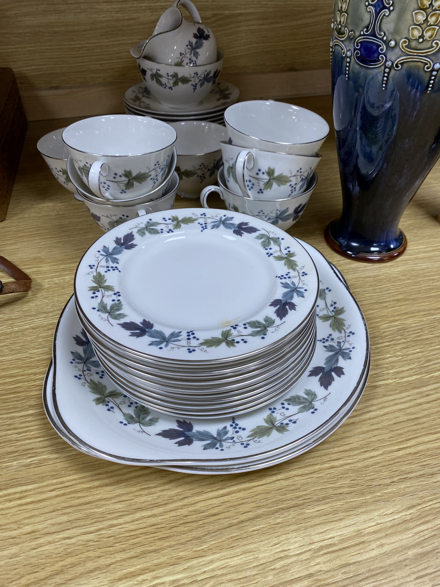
**Question:** Would the teacup handle at pixel <240, 169> go between two walls 30 mm apart?
A: Yes
B: No
**Answer:** A: Yes

**Question:** Determine the physical width of the stack of teacup at pixel <269, 160>.
A: 259 mm
B: 554 mm
C: 121 mm
**Answer:** C: 121 mm

**Question:** What depth would a depth sensor at the camera report for the vase brown foot?
A: 751 mm
B: 358 mm
C: 82 mm
D: 171 mm
**Answer:** A: 751 mm

**Question:** How much does the bone china teacup at pixel <262, 207> measure along its longest side?
A: 111 mm
B: 72 mm
C: 47 mm
**Answer:** A: 111 mm

**Question:** Is the teacup handle at pixel <240, 169> or the vase brown foot the larger object?
A: the teacup handle
B: the vase brown foot
**Answer:** B: the vase brown foot

